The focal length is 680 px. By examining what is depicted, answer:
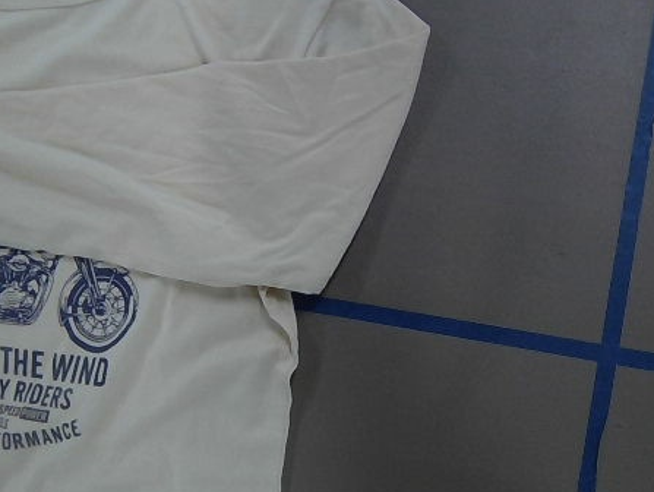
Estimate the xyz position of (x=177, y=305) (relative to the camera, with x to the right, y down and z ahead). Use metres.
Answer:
(-0.088, 0.035, 0.406)

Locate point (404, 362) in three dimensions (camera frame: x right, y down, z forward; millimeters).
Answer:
(45, 67, 385)

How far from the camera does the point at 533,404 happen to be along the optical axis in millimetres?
371

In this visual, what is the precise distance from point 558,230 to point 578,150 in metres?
0.048

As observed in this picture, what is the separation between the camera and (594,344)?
369 millimetres

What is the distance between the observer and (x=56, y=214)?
424 millimetres

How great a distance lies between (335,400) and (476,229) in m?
0.128

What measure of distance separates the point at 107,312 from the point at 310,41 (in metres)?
0.204

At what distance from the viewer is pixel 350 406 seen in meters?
0.388

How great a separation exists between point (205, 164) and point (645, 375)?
0.281 m

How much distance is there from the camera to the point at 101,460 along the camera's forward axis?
40.5 cm

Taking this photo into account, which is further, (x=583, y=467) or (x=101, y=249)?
(x=101, y=249)

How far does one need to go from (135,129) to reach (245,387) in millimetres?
171

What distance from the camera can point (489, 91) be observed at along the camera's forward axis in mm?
395

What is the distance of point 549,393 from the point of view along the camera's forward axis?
0.370 meters

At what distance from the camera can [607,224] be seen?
37.5 centimetres

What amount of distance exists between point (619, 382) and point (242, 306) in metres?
0.218

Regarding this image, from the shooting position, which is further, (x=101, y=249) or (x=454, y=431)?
(x=101, y=249)

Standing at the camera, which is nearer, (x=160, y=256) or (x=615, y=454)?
(x=615, y=454)

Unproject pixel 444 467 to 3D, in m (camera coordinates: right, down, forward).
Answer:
(0.066, 0.125, 0.375)

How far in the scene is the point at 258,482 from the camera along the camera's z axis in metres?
0.389
